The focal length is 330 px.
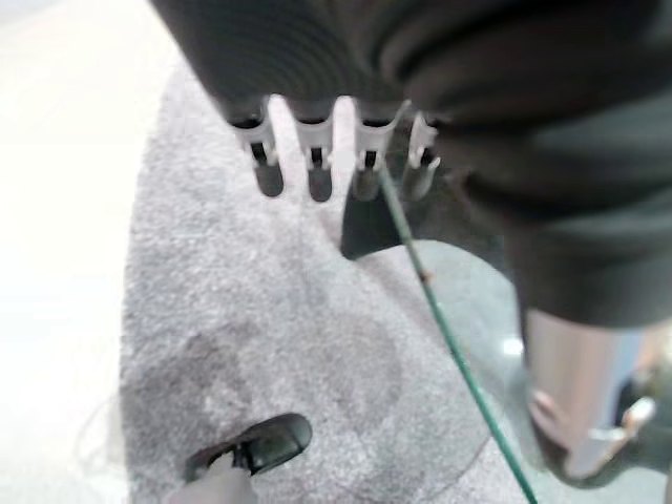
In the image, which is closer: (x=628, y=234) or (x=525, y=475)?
(x=628, y=234)

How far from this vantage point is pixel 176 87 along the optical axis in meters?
0.71

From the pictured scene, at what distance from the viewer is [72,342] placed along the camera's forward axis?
0.52 m

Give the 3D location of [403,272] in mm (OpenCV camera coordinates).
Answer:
(139, 0, 739)

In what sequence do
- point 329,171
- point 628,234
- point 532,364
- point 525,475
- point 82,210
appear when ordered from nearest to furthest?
point 628,234 < point 532,364 < point 329,171 < point 525,475 < point 82,210

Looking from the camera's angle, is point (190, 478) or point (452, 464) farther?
point (452, 464)

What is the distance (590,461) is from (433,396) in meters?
0.66

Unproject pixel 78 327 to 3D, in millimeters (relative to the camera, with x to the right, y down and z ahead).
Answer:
(-426, 87, 527)

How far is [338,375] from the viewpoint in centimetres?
62.1

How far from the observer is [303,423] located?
563mm

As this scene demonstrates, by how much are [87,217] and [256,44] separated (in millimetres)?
675

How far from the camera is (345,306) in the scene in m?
0.67

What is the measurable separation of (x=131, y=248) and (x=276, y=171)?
567mm

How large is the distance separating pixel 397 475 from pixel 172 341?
46.5 centimetres

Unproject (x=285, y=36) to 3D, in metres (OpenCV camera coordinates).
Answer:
(-0.011, -0.047, 0.065)

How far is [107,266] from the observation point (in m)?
0.57

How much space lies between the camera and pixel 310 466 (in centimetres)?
55.9

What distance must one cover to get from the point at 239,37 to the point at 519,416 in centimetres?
30.1

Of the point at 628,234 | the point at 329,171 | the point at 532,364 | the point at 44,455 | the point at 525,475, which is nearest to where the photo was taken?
the point at 628,234

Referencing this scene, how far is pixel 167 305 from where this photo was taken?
0.57m

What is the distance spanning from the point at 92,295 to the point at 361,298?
47.8cm

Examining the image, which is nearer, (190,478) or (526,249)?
(526,249)

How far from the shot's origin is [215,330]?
0.58 metres
